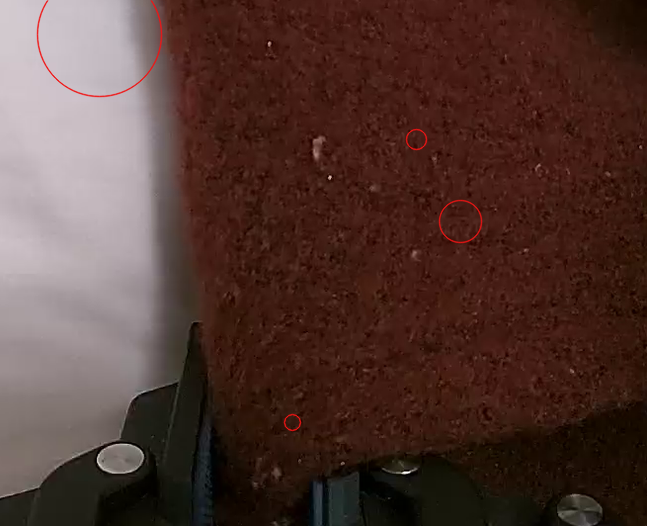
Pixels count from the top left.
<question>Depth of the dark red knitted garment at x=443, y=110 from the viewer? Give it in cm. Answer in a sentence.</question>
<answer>From the lens, the dark red knitted garment at x=443, y=110 is about 10.6 cm away.</answer>
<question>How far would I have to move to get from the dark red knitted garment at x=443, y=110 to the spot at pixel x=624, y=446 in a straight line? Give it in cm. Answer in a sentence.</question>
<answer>The direct distance between the dark red knitted garment at x=443, y=110 and the spot at pixel x=624, y=446 works out to 7.5 cm.</answer>
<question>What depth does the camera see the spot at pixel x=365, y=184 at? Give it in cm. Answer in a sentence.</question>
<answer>Looking through the camera, the spot at pixel x=365, y=184 is about 9.9 cm away.</answer>
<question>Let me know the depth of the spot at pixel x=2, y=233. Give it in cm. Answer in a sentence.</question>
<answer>The picture puts the spot at pixel x=2, y=233 at a depth of 10.7 cm.</answer>
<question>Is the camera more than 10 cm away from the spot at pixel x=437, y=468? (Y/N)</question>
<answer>N</answer>
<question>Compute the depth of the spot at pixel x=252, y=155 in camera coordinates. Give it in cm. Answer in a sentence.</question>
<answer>The z-distance from the camera to the spot at pixel x=252, y=155 is 9.9 cm.</answer>
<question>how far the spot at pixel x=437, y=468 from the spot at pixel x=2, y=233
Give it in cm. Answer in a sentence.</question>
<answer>From the spot at pixel x=437, y=468 to the spot at pixel x=2, y=233 it is 8.9 cm.</answer>
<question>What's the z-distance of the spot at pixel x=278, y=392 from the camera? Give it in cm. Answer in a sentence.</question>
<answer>The distance from the camera to the spot at pixel x=278, y=392 is 8.8 cm.</answer>
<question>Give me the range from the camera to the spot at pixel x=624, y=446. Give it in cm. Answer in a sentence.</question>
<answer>The distance from the camera to the spot at pixel x=624, y=446 is 10.6 cm.</answer>
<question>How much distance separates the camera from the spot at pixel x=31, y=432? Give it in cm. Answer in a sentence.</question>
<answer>In camera coordinates, the spot at pixel x=31, y=432 has a depth of 10.1 cm.</answer>
